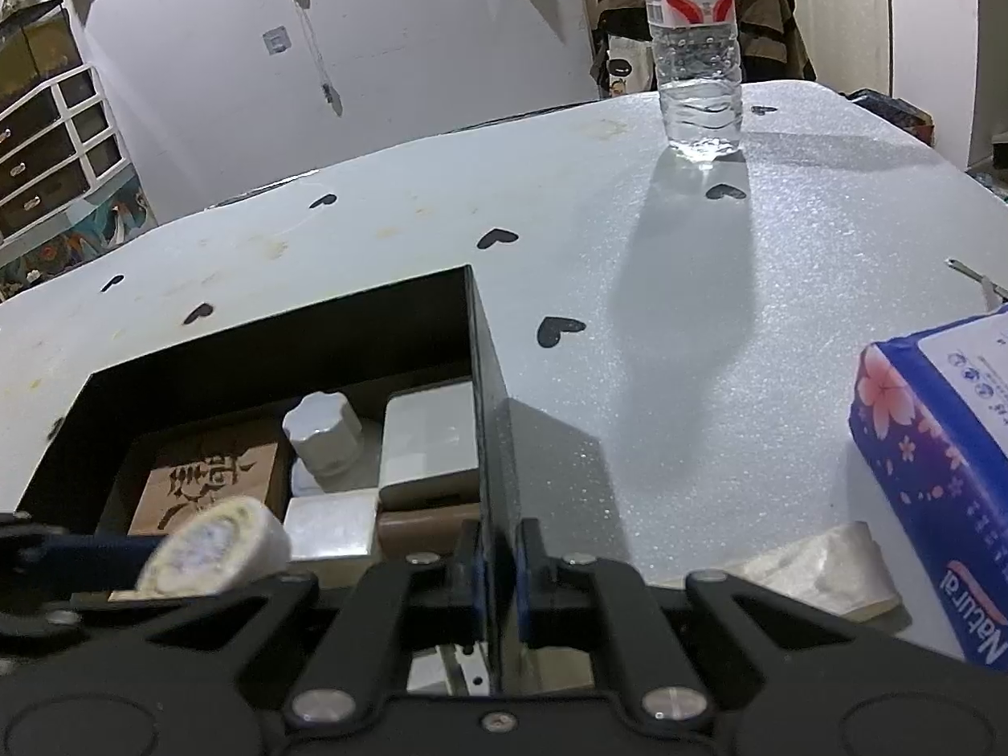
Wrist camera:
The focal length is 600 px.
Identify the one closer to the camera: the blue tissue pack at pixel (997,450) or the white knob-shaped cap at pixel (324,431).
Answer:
The blue tissue pack
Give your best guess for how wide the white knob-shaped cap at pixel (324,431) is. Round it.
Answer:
3 centimeters
